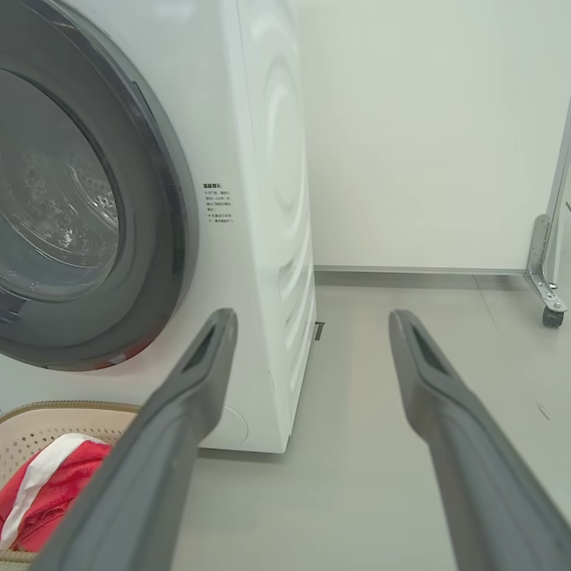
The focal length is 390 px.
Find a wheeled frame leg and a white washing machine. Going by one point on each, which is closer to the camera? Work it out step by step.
Wheeled frame leg: at (556, 308), depth ≈ 83.6 cm
White washing machine: at (70, 133), depth ≈ 41.4 cm
Compare the depths: 41.4 < 83.6
Answer: white washing machine
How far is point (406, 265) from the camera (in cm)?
102.3
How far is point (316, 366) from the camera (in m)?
0.84
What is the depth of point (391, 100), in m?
0.84
